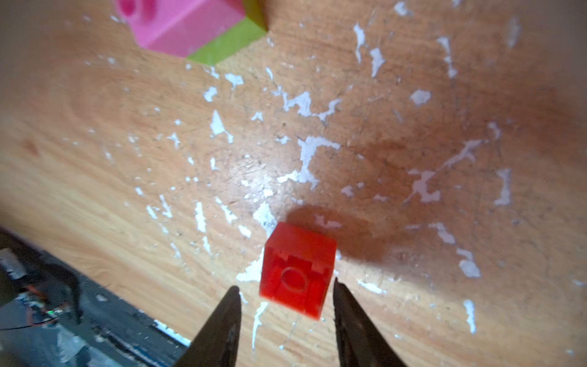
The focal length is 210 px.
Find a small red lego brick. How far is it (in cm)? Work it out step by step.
Position in the image: (300, 251)
Edge pixels: (263, 260), (330, 279)
Apparent size = sqrt((330 - 263)^2 + (279 - 260)^2) = 70 px
True size ≈ 3.2 cm
Distance = focal length * true size / apparent size = 210 * 3.2 / 70 = 9.6 cm
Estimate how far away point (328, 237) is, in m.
0.110
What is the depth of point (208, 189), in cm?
12.6
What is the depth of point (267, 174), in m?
0.111
